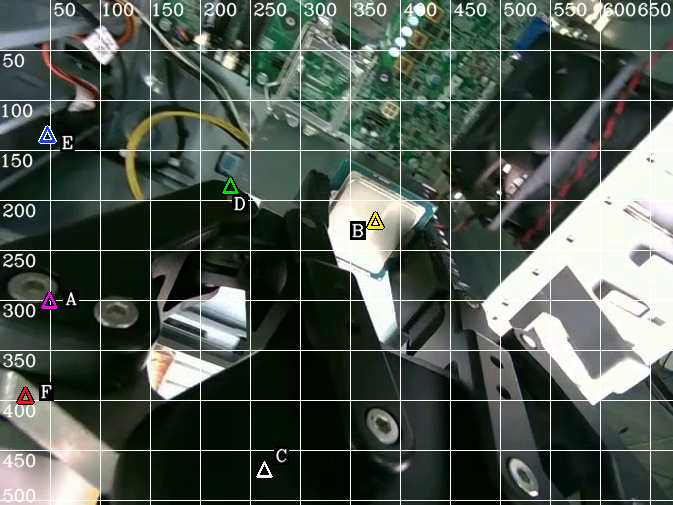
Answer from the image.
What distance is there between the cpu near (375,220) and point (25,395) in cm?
10.9
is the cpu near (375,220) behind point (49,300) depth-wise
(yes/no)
Yes.
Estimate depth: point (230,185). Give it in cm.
11.1
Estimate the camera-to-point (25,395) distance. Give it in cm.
6.0
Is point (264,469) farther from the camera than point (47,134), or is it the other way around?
point (47,134)
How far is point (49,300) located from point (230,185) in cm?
5.7
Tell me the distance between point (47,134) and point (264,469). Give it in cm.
27.6
